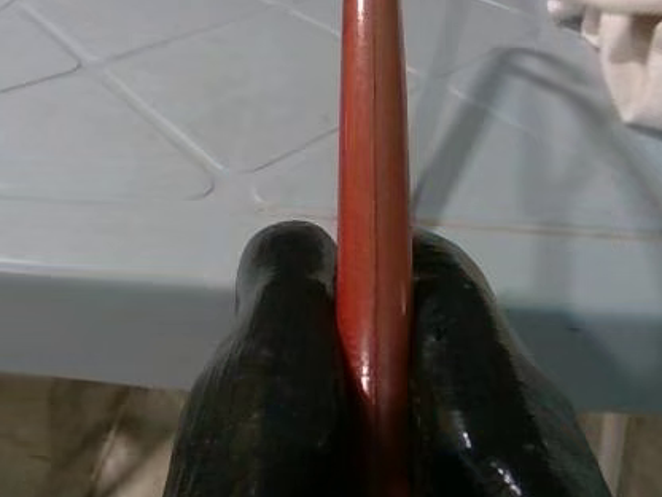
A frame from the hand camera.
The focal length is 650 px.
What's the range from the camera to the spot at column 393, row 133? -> 3.2 inches
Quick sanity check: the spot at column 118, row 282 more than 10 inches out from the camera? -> no
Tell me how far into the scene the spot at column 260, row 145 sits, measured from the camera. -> 8.9 inches
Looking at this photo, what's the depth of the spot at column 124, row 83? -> 10.6 inches
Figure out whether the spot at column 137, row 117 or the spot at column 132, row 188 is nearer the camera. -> the spot at column 132, row 188
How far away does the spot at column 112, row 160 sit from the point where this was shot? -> 8.6 inches
